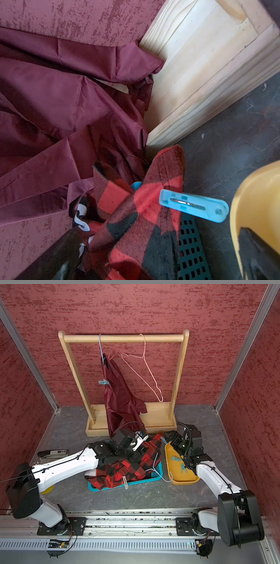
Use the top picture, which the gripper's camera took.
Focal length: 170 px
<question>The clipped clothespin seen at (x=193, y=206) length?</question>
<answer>58 millimeters</answer>
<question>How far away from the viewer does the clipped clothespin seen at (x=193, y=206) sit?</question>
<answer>137 millimeters</answer>
